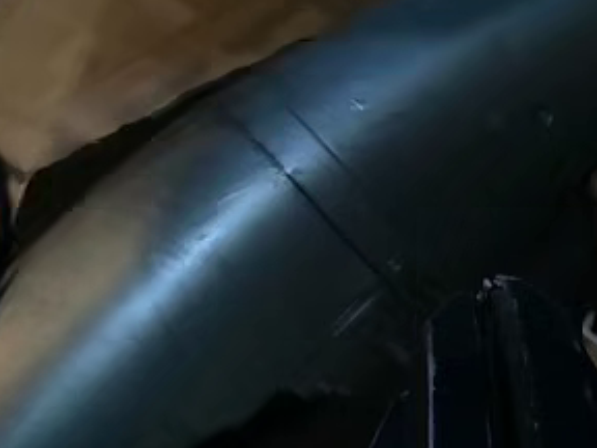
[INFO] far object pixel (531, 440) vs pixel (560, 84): pixel (560, 84)
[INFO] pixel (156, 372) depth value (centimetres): 21.8
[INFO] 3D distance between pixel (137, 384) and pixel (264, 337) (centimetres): 3.3
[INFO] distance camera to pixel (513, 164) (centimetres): 23.5
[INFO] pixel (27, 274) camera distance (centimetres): 24.4
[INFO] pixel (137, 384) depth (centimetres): 21.8
